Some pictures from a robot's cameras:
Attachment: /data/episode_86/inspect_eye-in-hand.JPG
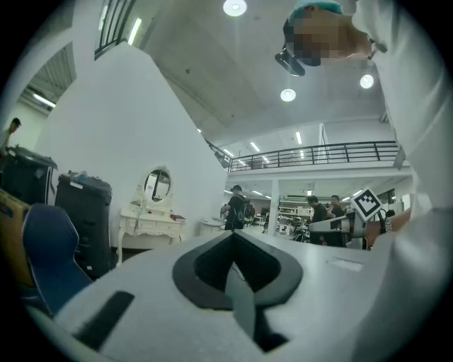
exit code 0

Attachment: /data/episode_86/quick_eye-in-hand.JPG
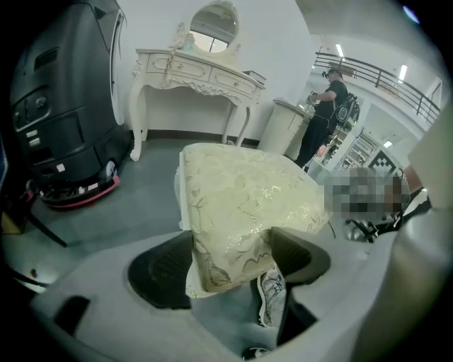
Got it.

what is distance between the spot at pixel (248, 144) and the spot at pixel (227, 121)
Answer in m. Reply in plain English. The 3D distance between the spot at pixel (248, 144) and the spot at pixel (227, 121) comes to 0.61 m.
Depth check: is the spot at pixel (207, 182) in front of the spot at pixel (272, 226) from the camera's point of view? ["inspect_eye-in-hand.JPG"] Yes
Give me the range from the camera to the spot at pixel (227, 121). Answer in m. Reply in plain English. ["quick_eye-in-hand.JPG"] The spot at pixel (227, 121) appears at a camera distance of 1.20 m.
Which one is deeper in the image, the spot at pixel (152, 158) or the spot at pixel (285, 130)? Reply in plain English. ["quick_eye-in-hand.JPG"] Comparing the spot at pixel (285, 130) with the spot at pixel (152, 158), the object at greater depth is the spot at pixel (285, 130).
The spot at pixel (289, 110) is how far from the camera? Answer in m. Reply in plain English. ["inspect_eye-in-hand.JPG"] The spot at pixel (289, 110) lies at roughly 3.89 m from the camera.
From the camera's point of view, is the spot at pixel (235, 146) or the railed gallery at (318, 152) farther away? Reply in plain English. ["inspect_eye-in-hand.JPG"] Of the railed gallery at (318, 152) and the spot at pixel (235, 146), the one farther from the camera is the spot at pixel (235, 146).
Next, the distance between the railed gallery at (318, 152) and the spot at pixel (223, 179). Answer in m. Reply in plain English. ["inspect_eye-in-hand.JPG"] Straight-line distance, the railed gallery at (318, 152) to the spot at pixel (223, 179): 3.77 m.
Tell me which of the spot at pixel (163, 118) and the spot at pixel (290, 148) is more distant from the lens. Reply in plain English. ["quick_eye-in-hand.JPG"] Of the two, the spot at pixel (163, 118) and the spot at pixel (290, 148), the farther is the spot at pixel (290, 148).
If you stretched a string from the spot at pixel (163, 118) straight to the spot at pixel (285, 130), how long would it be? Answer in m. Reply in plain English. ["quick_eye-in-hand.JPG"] The actual distance between the spot at pixel (163, 118) and the spot at pixel (285, 130) is close to 1.39 m.
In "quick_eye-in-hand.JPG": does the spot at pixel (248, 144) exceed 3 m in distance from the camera No
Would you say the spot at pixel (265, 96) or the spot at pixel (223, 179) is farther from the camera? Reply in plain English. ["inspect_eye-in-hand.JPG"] Between the spot at pixel (265, 96) and the spot at pixel (223, 179), the more distant from the lens is the spot at pixel (265, 96).
